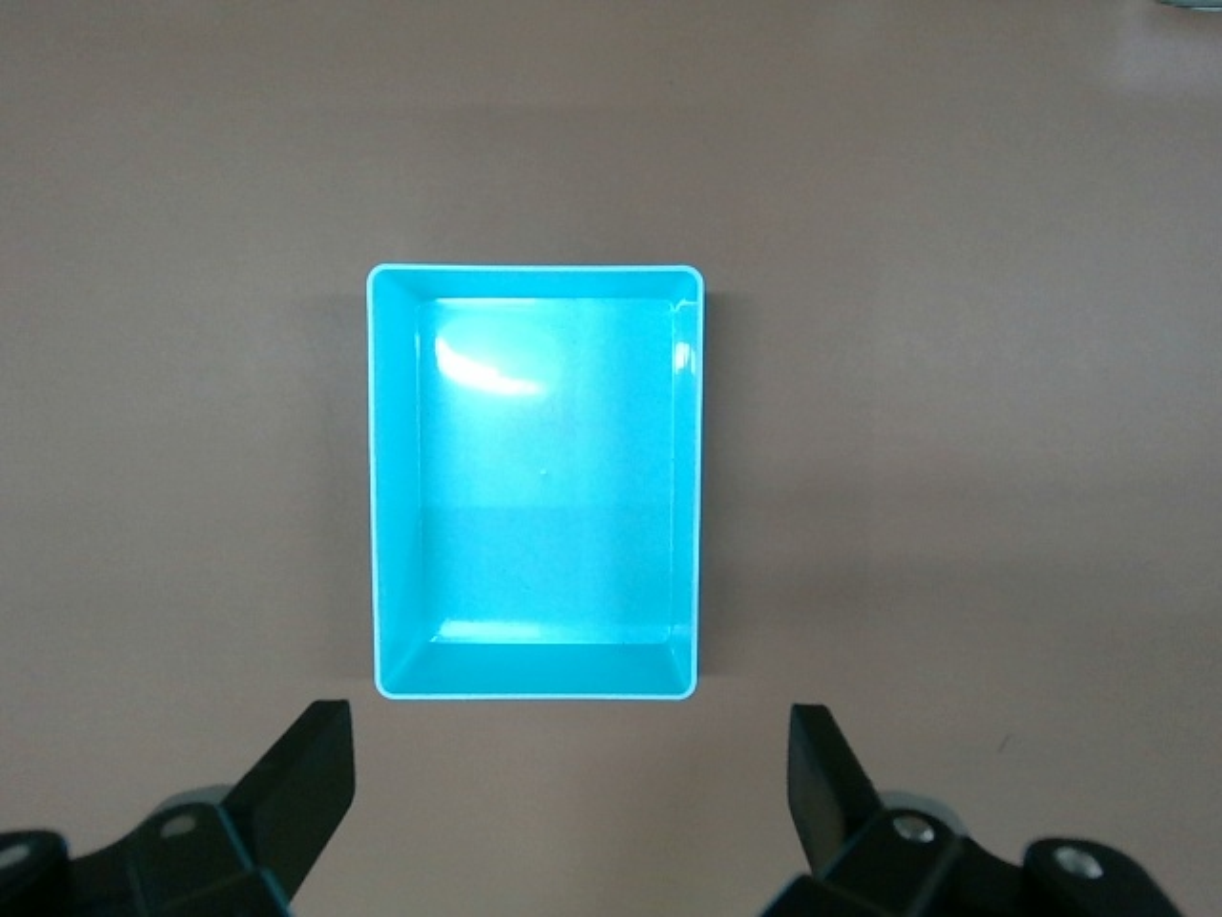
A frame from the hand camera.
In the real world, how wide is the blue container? Approximately 25.1 centimetres.
